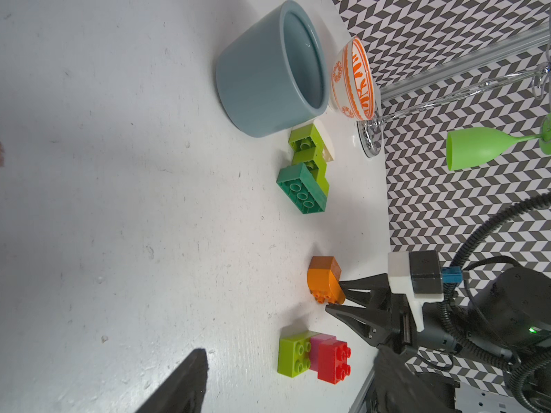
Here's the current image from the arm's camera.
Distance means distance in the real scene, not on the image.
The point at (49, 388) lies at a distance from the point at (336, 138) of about 44 cm.
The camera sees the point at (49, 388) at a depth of 11 cm.
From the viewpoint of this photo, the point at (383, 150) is 72 cm away.
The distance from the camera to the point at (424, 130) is 74 cm.
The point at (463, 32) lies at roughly 58 cm from the camera.
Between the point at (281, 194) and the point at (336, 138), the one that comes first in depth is the point at (281, 194).
